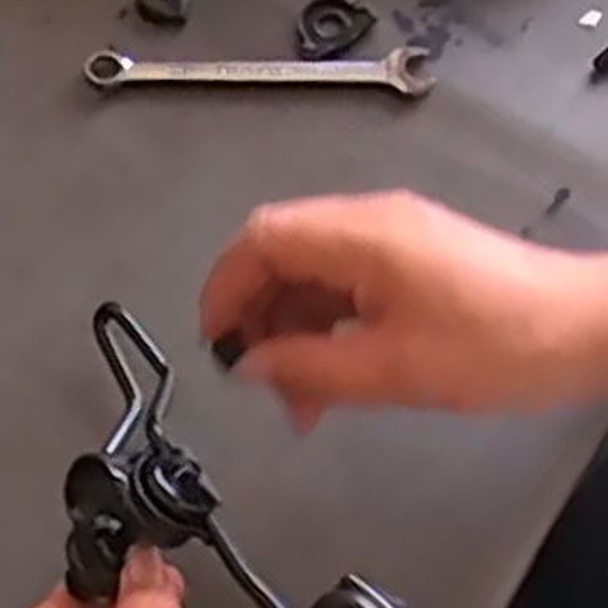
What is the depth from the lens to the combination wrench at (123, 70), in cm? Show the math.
Edge pixels: (82, 70), (430, 70)
True size parallel to the image plane ≈ 17.0 cm
Apparent size = 430 - 82 = 348 px
Focal length ≈ 1130 px
Depth = focal length * true size / apparent size = 1130 * 17.0 / 348 = 55.2 cm
